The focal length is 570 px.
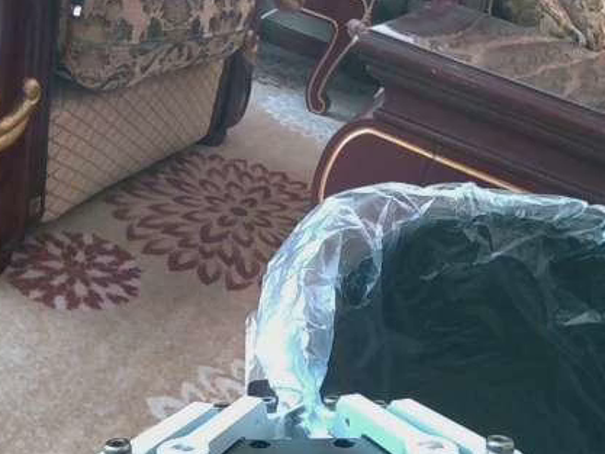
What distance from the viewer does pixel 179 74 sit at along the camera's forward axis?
1148 mm

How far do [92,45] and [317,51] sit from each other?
6.492 feet

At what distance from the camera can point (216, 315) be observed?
3.050ft

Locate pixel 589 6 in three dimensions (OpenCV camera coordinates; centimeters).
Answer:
(81.1, -62.4, 171.4)

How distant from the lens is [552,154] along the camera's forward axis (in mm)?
598

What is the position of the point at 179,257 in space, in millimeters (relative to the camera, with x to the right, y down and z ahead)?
(-227, 56, 1035)

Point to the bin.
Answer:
(517, 338)

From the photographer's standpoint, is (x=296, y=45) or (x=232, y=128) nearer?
(x=232, y=128)

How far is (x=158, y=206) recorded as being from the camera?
116.3 cm

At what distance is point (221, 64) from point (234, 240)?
45.0 cm

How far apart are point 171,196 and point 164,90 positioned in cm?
22.5

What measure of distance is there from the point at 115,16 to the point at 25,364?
0.49m

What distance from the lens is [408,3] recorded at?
178.4 cm

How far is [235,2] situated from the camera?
109.3cm

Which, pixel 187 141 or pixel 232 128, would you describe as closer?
pixel 187 141

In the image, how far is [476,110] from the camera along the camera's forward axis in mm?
595

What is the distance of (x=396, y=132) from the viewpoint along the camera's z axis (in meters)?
0.65

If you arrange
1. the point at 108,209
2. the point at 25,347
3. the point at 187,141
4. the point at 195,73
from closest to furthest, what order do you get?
the point at 25,347, the point at 108,209, the point at 195,73, the point at 187,141
